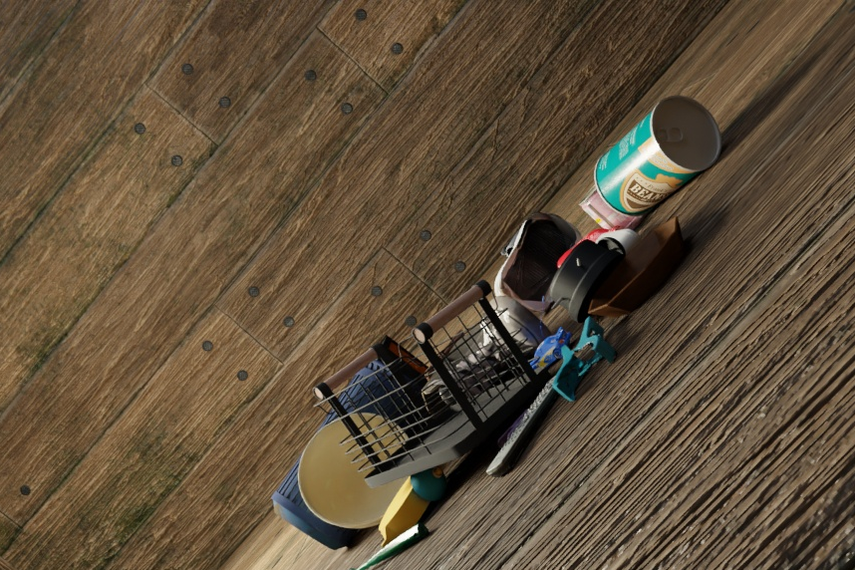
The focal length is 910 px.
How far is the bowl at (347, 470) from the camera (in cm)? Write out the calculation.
Edge pixels: (352, 413), (352, 529)
Actual span across the line of sight: about 14.9 cm
Span in the image = 529 - 413 = 116 px
Distance from the camera = focal length * actual span / span in the image = 910 * 14.9 / 116 = 116.9 cm
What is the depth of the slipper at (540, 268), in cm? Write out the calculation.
Edge pixels: (554, 214), (517, 301)
Actual span across the line of sight: about 14.9 cm
Span in the image = sqrt((554 - 517)^2 + (301 - 214)^2) = 95 px
Distance from the camera = focal length * actual span / span in the image = 910 * 14.9 / 95 = 142.7 cm
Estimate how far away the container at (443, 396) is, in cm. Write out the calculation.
Edge pixels: (344, 444), (526, 337)
Actual span across the line of sight: about 23.3 cm
Span in the image = sqrt((526 - 344)^2 + (444 - 337)^2) = 211 px
Distance from the camera = focal length * actual span / span in the image = 910 * 23.3 / 211 = 100.5 cm
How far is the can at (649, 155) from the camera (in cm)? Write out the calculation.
Edge pixels: (609, 205), (709, 111)
Actual span across the line of sight: about 17.5 cm
Span in the image = sqrt((709 - 609)^2 + (205 - 111)^2) = 137 px
Distance from the camera = focal length * actual span / span in the image = 910 * 17.5 / 137 = 116.2 cm
